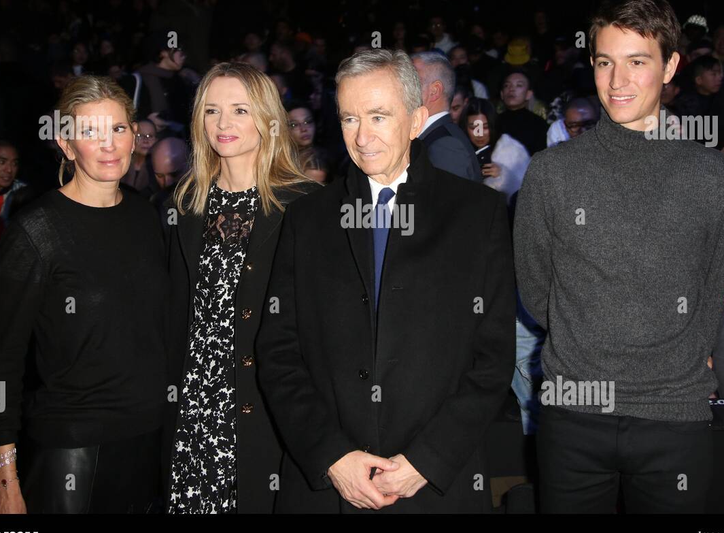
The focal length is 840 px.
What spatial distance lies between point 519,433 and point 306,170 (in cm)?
187

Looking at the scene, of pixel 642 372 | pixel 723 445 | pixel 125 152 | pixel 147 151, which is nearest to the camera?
pixel 642 372

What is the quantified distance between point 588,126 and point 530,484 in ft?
9.06

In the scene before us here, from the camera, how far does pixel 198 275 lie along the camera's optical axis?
2.76 meters

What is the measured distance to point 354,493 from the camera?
2.25m

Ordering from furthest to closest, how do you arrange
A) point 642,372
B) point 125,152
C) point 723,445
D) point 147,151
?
1. point 147,151
2. point 723,445
3. point 125,152
4. point 642,372

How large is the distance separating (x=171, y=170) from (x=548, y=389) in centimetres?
355

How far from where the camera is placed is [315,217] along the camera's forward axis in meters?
2.45

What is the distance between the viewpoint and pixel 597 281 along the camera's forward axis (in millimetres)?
2283

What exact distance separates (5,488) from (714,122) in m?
4.83

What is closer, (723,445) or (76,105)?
(76,105)

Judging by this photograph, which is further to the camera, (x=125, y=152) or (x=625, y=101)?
(x=125, y=152)

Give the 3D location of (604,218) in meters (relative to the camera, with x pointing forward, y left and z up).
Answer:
(2.28, -0.66, 0.13)

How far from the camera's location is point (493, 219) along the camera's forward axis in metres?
2.35

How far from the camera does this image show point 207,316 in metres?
2.72

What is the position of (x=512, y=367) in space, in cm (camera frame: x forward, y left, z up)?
(234, -42, -28)

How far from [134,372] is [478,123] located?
3.40 m

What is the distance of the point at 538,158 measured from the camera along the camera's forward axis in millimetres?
2399

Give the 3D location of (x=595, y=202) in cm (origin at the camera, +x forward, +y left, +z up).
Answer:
(229, -64, 18)

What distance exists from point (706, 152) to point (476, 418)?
97 cm

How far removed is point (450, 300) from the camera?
2.31 m

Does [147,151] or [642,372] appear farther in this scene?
[147,151]

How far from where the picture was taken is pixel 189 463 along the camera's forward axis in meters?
2.70
